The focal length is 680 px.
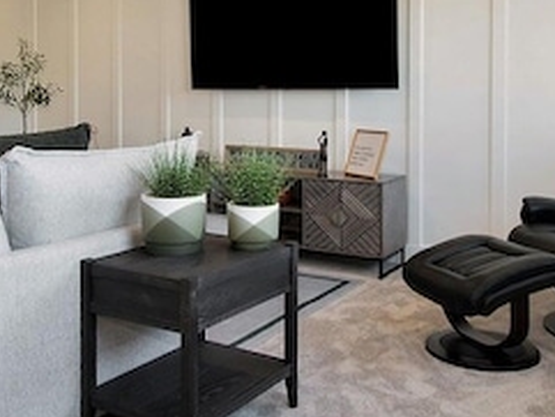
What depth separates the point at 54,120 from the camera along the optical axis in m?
6.43

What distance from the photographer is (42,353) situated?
2213 millimetres

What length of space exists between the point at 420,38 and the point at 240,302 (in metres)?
2.85

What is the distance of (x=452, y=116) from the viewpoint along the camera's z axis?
4481 mm

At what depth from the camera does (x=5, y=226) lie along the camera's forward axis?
7.26 feet

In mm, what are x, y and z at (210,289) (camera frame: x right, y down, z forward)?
(-202, 233, 2130)

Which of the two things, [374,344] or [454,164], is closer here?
[374,344]

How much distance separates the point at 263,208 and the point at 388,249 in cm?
216

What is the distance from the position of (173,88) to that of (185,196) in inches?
139

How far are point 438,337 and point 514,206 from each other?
145 centimetres

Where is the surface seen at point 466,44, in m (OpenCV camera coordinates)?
(1.25, -1.09, 4.35)

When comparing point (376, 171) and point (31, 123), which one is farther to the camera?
point (31, 123)

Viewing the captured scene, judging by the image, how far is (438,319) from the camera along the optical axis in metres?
3.64

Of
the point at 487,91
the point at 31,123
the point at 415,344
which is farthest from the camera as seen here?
the point at 31,123

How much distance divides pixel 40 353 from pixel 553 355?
7.13 feet

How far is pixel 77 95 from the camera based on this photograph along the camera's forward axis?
627 cm

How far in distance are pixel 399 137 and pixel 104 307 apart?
116 inches

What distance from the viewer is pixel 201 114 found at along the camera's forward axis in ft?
18.3

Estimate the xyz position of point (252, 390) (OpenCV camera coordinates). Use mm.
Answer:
(-83, 592, 2393)

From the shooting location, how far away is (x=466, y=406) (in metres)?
2.64

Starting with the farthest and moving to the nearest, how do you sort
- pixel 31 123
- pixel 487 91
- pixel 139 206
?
pixel 31 123 > pixel 487 91 > pixel 139 206

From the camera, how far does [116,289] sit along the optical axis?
2.22 meters

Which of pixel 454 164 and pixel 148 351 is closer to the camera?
pixel 148 351
